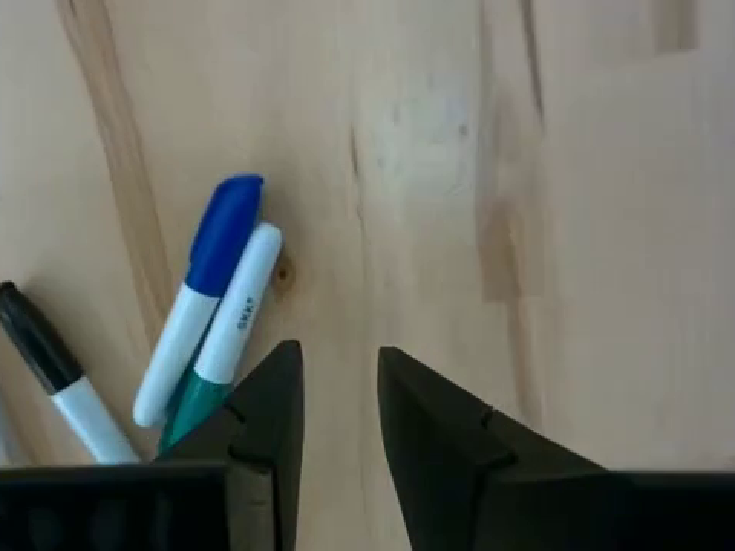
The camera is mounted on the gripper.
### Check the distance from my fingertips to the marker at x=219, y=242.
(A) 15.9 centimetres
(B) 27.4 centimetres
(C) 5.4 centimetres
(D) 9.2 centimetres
(C) 5.4 centimetres

